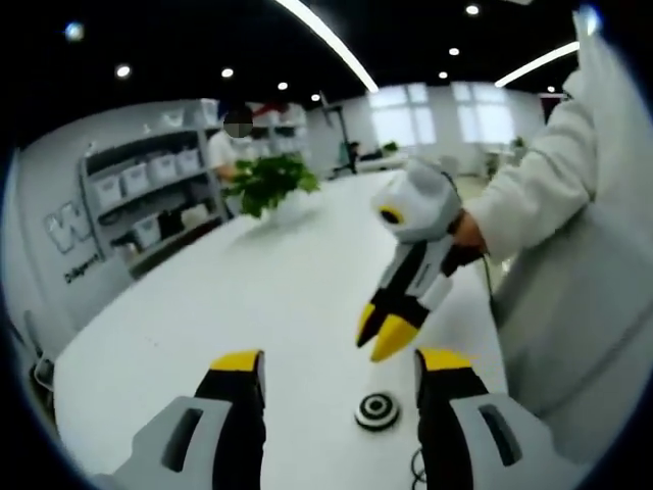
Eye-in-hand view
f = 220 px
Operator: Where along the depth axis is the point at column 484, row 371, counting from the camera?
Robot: around 16.9 cm
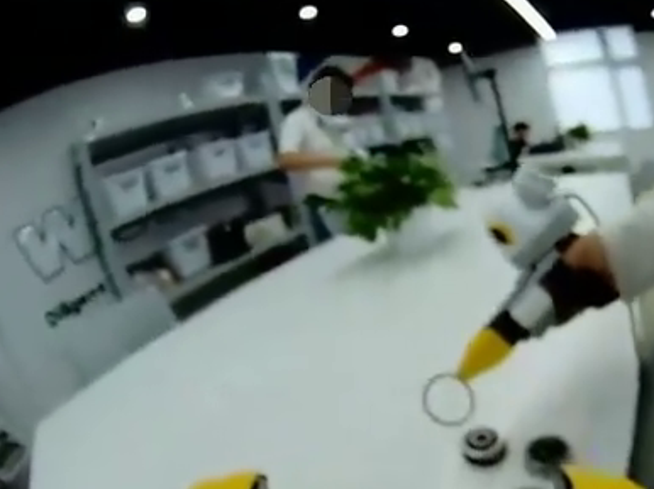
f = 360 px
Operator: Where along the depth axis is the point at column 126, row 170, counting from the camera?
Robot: around 239.9 cm
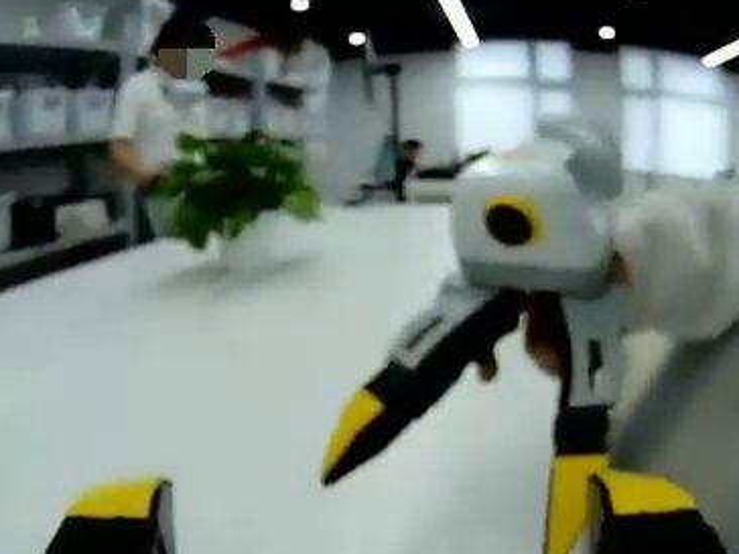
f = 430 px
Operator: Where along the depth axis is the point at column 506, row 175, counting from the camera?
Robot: around 17.1 cm
